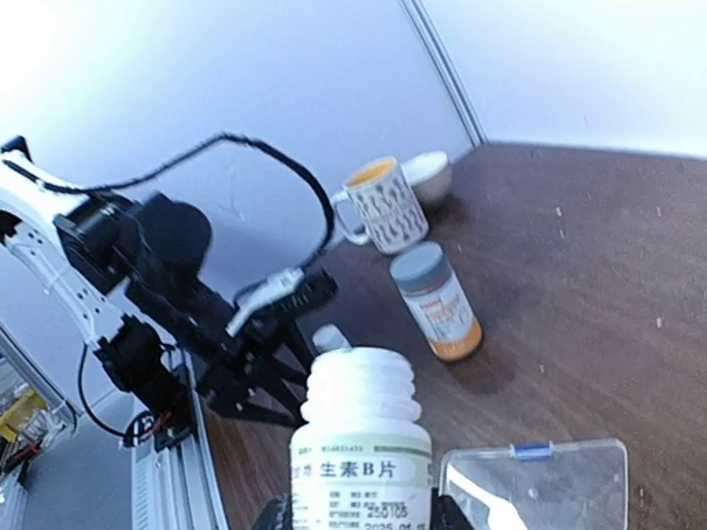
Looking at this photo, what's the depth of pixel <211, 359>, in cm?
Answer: Its depth is about 38.7cm.
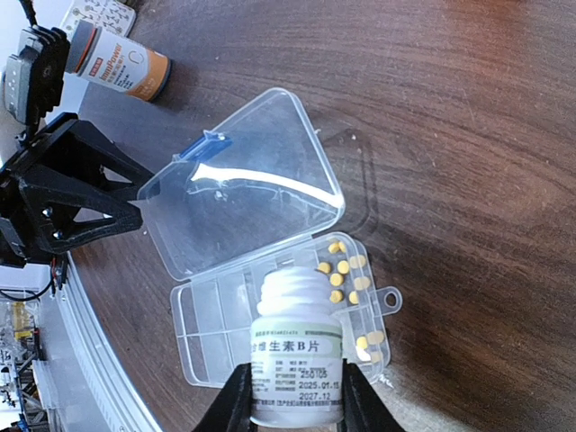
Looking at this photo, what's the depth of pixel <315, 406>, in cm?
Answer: Its depth is about 7.3cm.
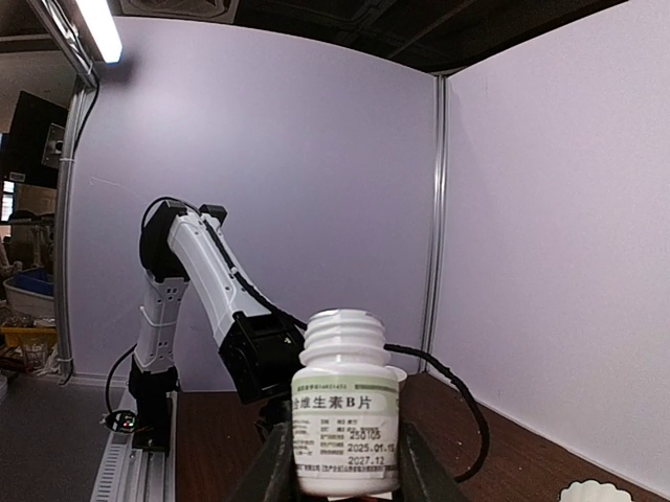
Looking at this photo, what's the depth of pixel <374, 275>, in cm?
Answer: Its depth is about 99.0cm.
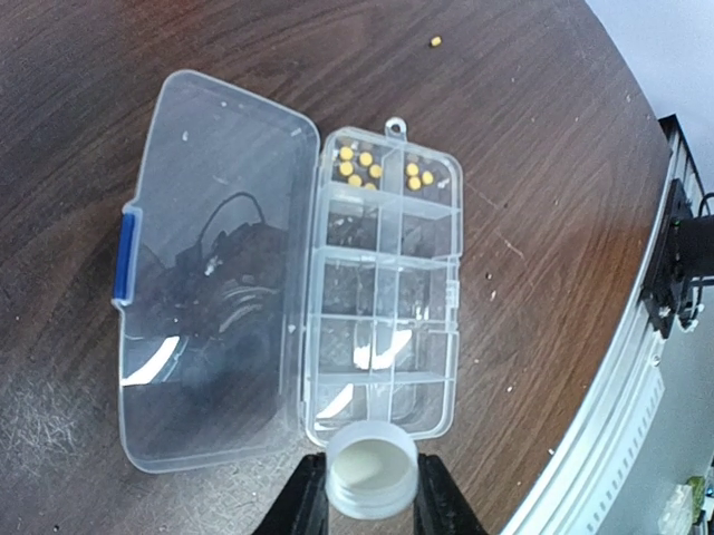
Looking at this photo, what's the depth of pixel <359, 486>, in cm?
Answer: Its depth is about 8.5cm.
